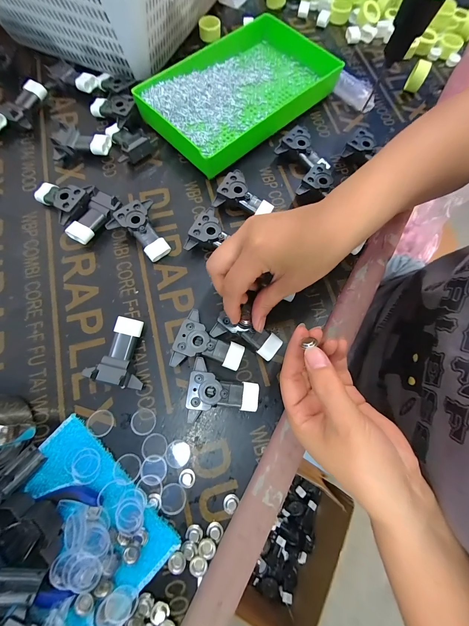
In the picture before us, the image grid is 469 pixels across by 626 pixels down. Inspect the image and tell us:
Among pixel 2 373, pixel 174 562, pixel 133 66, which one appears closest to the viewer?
pixel 174 562

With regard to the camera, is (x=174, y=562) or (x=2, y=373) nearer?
(x=174, y=562)

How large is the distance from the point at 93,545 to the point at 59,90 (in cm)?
54.5

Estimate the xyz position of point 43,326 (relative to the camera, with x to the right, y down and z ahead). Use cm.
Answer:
(-20.0, 1.4, 26.7)

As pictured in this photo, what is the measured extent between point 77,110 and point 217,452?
0.476 metres

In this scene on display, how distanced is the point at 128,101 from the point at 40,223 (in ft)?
0.627

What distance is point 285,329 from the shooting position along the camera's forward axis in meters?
0.270

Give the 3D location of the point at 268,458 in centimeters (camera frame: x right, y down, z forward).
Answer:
(3.0, 12.9, 22.7)

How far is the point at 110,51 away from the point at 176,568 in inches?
22.20

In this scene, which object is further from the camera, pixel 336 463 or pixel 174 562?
pixel 174 562

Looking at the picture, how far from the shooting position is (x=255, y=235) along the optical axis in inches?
7.30

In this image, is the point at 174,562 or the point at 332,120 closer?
the point at 174,562

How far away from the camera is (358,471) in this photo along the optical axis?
0.166 metres

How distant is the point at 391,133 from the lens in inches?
14.21

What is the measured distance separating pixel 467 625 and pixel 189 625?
200 millimetres

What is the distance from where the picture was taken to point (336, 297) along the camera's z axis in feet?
0.932

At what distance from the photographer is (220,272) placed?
21.5 centimetres

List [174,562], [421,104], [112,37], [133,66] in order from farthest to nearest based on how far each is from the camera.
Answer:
1. [421,104]
2. [133,66]
3. [112,37]
4. [174,562]

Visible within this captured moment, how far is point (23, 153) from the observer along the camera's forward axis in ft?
1.087

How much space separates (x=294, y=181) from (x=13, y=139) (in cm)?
37.5

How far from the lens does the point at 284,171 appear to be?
335 millimetres

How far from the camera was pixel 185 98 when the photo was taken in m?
0.333

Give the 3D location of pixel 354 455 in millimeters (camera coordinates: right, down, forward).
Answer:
(79, 94, 169)
